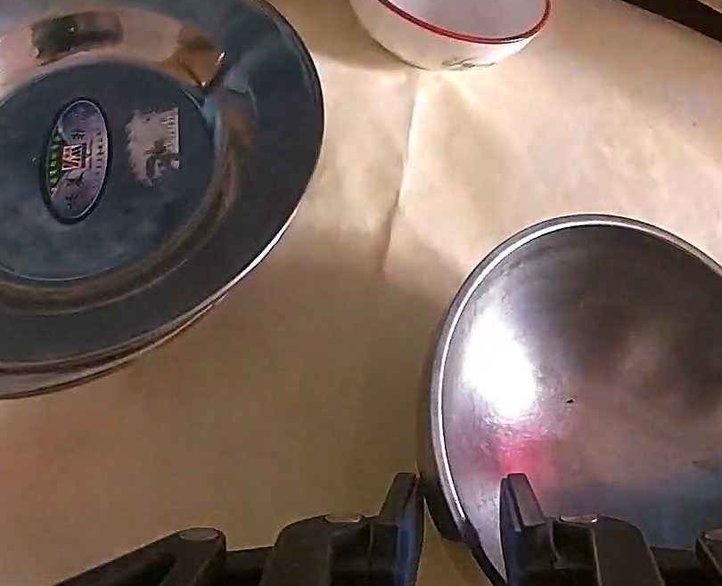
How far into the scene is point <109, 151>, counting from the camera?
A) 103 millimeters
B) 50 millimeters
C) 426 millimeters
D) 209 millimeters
D) 209 millimeters
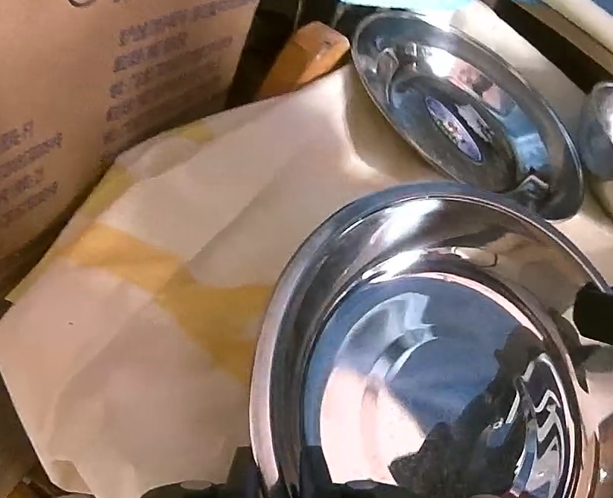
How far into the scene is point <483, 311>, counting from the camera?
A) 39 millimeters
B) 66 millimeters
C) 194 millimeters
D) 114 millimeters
C) 194 millimeters
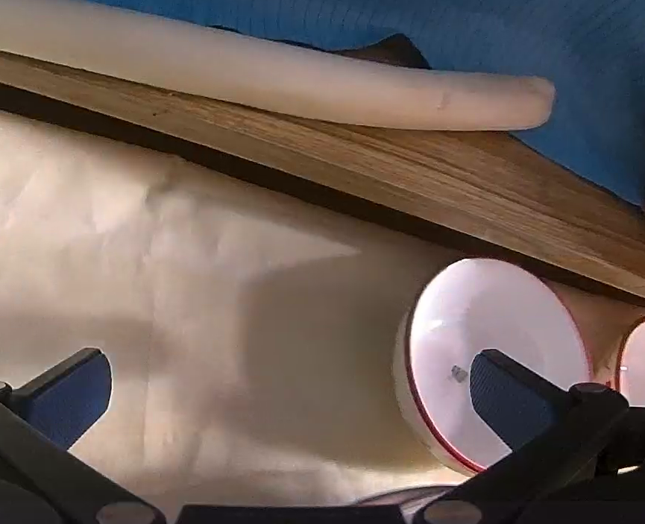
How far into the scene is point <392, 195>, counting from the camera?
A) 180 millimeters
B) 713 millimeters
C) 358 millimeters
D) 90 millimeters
A) 180 millimeters
